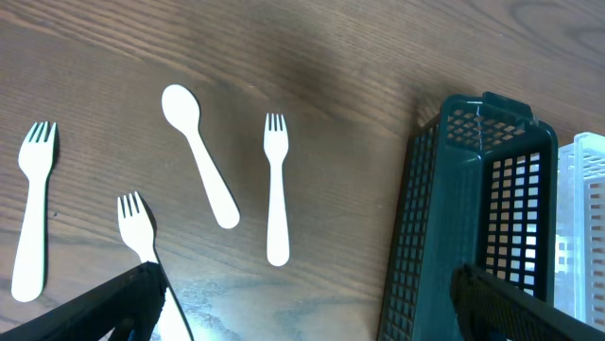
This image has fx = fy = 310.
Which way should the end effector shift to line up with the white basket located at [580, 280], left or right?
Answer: right
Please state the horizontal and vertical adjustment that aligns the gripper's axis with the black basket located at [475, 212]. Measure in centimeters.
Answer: 20.1 cm right; 13.0 cm down
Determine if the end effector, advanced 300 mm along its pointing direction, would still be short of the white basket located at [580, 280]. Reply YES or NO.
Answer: NO
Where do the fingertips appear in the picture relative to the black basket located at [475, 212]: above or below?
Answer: below
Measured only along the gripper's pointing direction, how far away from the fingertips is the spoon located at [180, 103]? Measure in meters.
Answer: approx. 0.246 m
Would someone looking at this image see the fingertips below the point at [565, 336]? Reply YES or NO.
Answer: NO
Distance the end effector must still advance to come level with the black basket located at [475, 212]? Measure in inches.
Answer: approx. 9.1 in
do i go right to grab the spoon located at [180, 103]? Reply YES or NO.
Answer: NO
